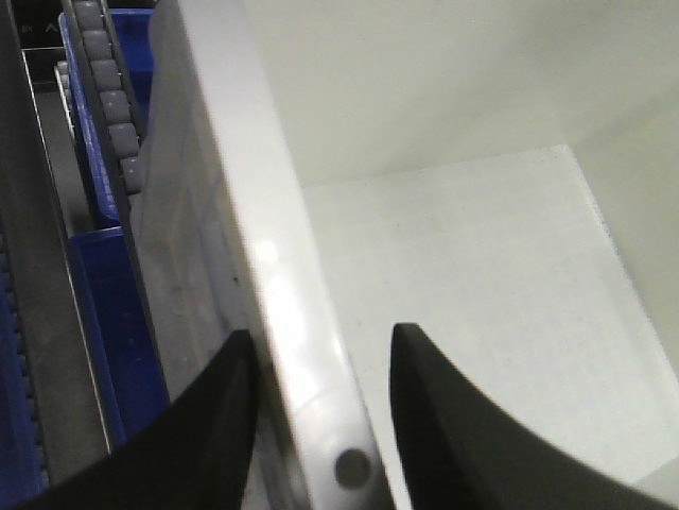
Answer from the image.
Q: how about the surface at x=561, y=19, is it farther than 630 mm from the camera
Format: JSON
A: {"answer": false}
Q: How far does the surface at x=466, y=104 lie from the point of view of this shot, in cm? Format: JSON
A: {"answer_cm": 30.6}
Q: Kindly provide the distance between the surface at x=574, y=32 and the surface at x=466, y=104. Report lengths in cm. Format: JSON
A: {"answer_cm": 6.5}
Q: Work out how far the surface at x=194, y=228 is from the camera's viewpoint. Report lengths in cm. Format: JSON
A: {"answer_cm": 17.3}
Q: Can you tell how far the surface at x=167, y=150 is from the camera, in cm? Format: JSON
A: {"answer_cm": 16.4}
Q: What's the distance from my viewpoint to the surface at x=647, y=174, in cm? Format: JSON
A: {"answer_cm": 40.0}
